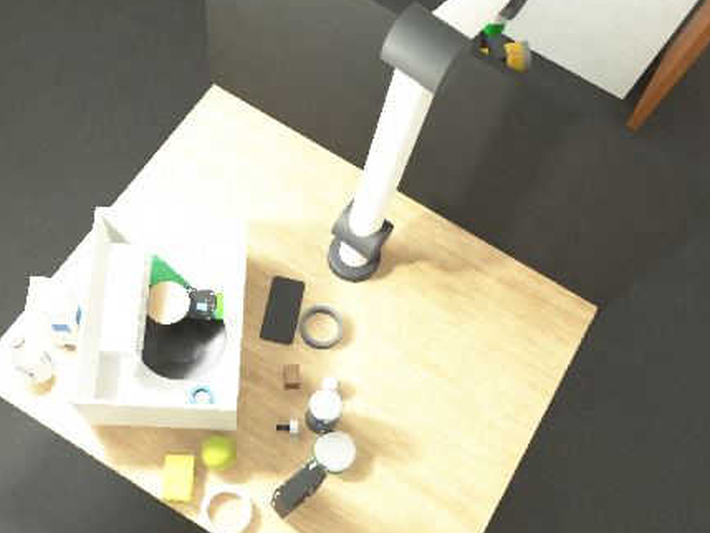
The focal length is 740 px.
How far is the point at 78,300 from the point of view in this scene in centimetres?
142.2

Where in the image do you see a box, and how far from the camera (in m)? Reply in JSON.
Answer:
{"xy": [55, 310], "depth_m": 1.338}

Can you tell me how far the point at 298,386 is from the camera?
1531 mm

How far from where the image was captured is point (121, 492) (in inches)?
85.60

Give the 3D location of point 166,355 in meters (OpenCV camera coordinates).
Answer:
(-0.395, 0.184, 1.531)

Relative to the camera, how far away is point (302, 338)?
1597 mm

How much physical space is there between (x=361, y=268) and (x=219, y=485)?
1.833 feet

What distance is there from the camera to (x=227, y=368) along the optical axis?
1542 millimetres

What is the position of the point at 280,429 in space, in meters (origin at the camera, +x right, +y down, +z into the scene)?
(-0.152, 0.331, 1.486)

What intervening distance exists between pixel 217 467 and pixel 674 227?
97.0 cm

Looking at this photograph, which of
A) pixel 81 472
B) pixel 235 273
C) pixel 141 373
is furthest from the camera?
pixel 81 472

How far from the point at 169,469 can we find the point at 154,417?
10.5cm

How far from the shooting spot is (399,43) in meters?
1.08

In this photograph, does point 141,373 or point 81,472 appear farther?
point 81,472

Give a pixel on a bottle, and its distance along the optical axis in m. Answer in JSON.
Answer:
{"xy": [28, 356], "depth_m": 1.361}

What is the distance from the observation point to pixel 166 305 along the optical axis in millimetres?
1465

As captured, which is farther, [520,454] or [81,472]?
[81,472]

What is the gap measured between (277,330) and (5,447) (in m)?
1.15

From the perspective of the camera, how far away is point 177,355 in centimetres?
153.5

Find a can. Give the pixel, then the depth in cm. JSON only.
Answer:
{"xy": [335, 452], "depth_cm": 146.7}
